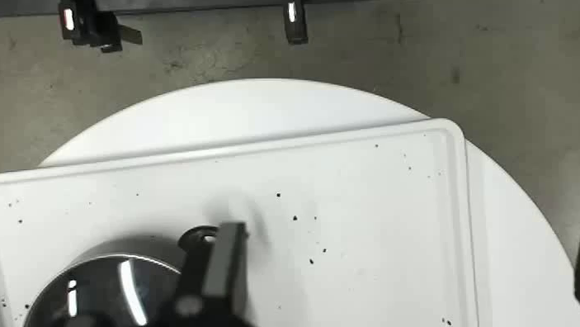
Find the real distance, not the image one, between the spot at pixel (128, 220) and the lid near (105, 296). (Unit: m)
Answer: roughly 0.111 m
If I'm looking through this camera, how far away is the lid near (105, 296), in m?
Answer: The camera is 0.747 m from the lid near (105, 296).
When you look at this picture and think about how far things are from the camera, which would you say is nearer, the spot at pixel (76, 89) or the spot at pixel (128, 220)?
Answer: I'd say the spot at pixel (128, 220).
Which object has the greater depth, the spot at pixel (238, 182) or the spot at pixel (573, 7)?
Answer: The spot at pixel (573, 7) is deeper.
